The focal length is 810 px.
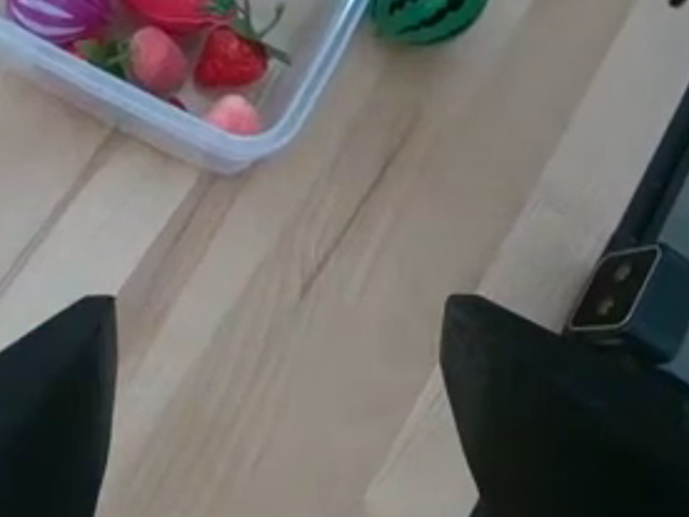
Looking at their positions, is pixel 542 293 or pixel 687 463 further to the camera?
pixel 542 293

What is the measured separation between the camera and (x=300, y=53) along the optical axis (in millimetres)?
392

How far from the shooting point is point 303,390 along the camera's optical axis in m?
0.371

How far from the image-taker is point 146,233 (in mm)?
366

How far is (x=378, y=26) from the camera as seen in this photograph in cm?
38.8

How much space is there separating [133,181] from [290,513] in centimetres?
16.4

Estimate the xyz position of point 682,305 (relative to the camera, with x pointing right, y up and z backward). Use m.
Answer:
(0.138, -0.019, -0.364)

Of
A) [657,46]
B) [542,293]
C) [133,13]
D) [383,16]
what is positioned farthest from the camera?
[657,46]

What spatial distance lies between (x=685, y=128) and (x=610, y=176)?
0.172 feet

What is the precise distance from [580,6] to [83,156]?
273mm

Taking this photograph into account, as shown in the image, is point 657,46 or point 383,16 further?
point 657,46

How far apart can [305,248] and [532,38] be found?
0.168 m

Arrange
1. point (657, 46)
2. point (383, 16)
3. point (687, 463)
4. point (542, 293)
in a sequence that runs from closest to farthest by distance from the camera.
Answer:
point (687, 463), point (383, 16), point (542, 293), point (657, 46)

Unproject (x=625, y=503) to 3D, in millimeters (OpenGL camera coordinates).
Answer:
(23, -20, -74)

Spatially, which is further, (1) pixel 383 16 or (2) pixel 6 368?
(1) pixel 383 16

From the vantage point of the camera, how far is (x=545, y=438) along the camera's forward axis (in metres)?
0.086

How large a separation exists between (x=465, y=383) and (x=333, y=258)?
0.284 metres

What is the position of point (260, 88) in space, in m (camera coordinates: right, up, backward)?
(-0.041, 0.082, -0.385)

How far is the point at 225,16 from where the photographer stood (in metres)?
0.356

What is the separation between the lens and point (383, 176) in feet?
1.311

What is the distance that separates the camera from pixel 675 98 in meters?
0.447

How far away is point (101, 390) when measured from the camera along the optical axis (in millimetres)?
93

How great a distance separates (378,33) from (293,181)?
92 millimetres
